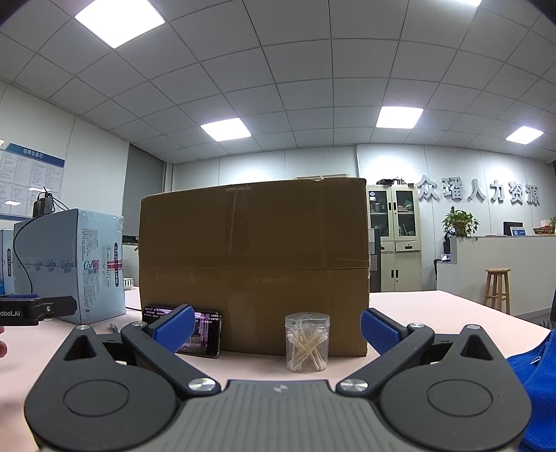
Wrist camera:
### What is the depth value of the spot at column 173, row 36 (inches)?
58.6 inches.

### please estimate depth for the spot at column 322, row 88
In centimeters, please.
245.5 centimeters.

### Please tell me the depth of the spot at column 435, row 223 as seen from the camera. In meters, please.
3.638 meters.

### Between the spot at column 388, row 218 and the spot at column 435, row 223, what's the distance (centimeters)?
90.8 centimeters.

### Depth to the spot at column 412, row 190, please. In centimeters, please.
356.8 centimeters.

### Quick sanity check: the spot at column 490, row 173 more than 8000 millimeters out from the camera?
No.

